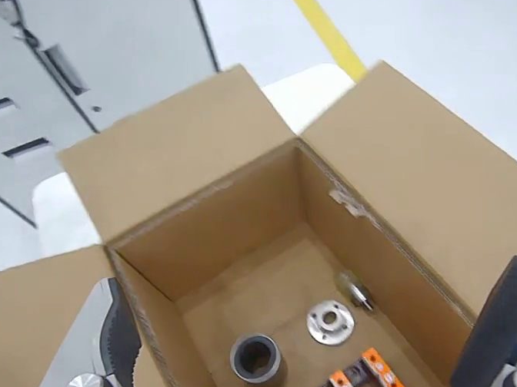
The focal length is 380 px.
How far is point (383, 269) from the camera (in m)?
0.391
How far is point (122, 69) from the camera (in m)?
0.877
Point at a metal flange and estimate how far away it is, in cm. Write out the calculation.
Location: (329, 322)
Edge pixels: (310, 333), (351, 313)
Size in the image = sqrt((351 - 310)^2 + (333 - 313)^2) = 46 px
True size: about 5.6 cm
Depth = focal length * true size / size in the image = 380 * 5.6 / 46 = 46.3 cm
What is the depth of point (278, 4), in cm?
182.0
